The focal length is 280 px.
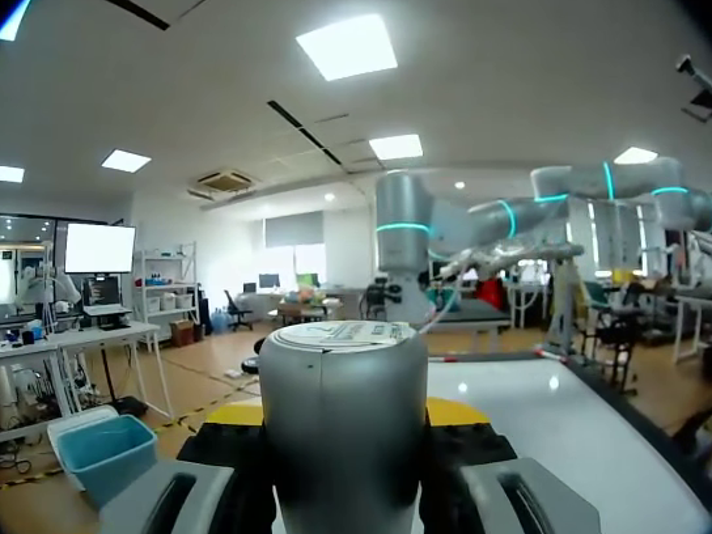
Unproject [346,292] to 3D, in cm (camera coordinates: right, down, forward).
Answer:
(-18.8, 49.0, 530.7)

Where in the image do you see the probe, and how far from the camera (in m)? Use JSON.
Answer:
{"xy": [342, 403], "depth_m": 0.062}

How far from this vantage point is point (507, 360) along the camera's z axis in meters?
0.708

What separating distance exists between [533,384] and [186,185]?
15.812 ft

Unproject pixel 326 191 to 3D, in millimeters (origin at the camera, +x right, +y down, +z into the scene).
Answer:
(-506, -1310, 4678)

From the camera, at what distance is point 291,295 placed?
2.419 metres

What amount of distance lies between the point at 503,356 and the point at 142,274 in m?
4.792

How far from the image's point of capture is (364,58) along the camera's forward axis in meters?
1.609

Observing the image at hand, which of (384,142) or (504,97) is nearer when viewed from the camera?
(504,97)

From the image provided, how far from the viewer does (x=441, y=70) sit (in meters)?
1.770

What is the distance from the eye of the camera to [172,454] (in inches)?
43.32

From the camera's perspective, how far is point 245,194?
15.355 ft

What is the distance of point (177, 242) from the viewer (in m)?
4.353

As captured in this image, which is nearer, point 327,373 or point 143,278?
point 327,373

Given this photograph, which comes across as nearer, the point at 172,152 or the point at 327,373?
the point at 327,373

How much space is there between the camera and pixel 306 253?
217.35 inches

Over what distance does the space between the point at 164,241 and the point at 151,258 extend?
60.9 centimetres

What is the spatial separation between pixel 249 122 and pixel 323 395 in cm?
300.1
